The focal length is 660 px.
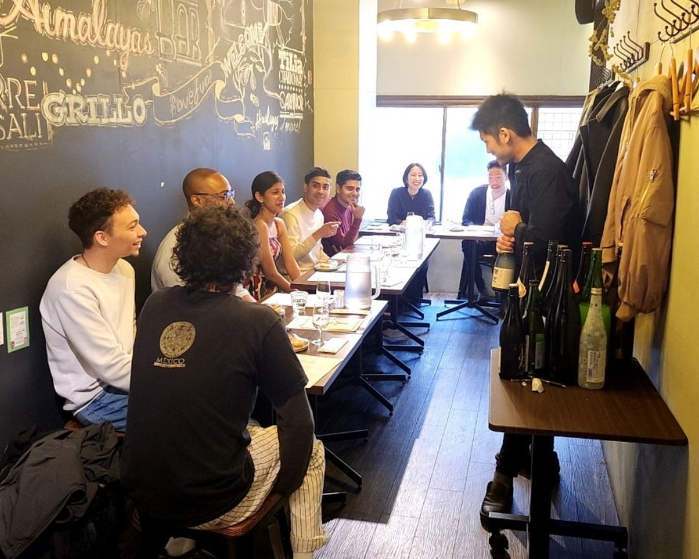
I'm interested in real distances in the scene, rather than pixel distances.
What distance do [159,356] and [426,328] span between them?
12.9 ft

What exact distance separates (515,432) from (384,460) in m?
1.51

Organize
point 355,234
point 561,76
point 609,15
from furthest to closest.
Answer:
point 561,76
point 355,234
point 609,15

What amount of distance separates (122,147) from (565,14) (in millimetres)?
4814

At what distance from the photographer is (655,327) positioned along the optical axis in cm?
211

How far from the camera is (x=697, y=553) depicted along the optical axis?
1.55m

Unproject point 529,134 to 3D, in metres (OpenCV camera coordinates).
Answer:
(0.70, -0.57, 2.60)

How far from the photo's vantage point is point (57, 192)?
257cm

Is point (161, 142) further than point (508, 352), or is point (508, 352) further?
point (161, 142)

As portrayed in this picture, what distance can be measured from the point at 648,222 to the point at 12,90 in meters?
2.12

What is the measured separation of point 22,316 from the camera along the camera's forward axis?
239cm

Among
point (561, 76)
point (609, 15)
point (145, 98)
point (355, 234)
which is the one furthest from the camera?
point (561, 76)

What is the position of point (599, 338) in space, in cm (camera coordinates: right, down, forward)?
(74, 17, 198)

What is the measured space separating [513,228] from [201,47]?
2233mm

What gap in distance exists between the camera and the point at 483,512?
8.35 ft

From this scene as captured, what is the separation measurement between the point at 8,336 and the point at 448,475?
6.32 feet

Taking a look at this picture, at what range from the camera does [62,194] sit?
8.54ft

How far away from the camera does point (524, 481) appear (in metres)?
2.96

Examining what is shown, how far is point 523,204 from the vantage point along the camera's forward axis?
2.59 m

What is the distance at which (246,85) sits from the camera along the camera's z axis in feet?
14.6

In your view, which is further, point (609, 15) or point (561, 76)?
point (561, 76)

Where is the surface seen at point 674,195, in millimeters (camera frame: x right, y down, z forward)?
(932, -240, 1902)

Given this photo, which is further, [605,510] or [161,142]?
[161,142]
